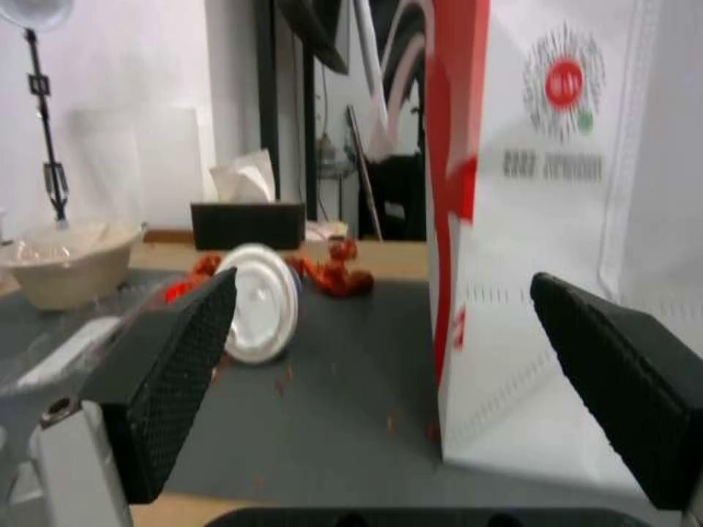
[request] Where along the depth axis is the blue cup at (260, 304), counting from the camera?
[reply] Roughly 14.1 inches
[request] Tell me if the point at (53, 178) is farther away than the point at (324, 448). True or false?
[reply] True
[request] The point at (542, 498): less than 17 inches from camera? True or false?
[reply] True
